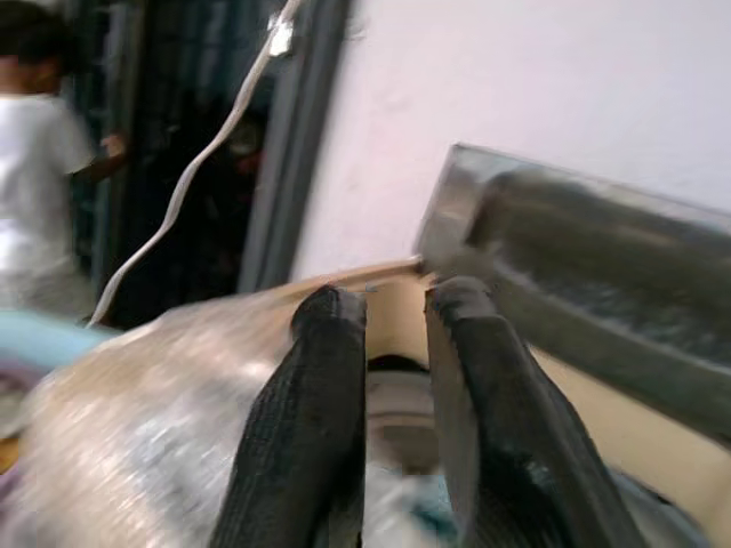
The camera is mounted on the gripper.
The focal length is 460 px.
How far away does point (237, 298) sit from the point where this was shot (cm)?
approximately 34 centimetres
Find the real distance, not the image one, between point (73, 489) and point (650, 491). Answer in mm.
approximately 409 millimetres
